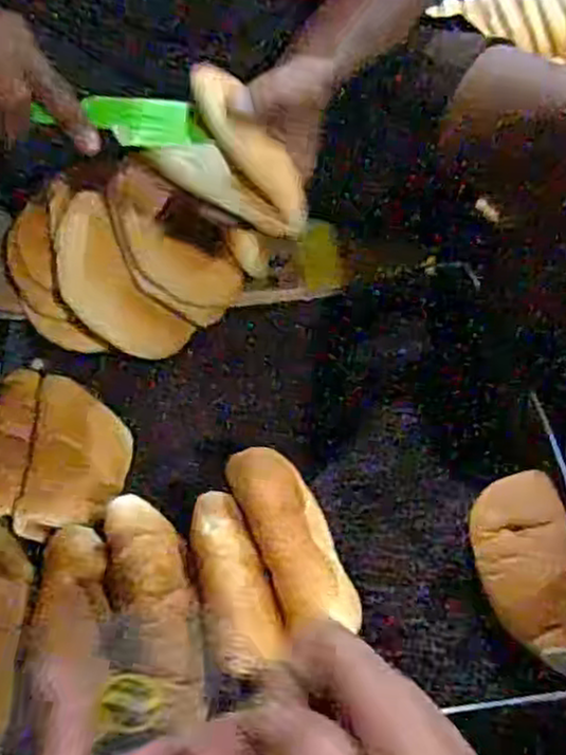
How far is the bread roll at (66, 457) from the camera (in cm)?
60.6
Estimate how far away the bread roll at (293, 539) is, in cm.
55.3
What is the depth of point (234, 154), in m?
0.51
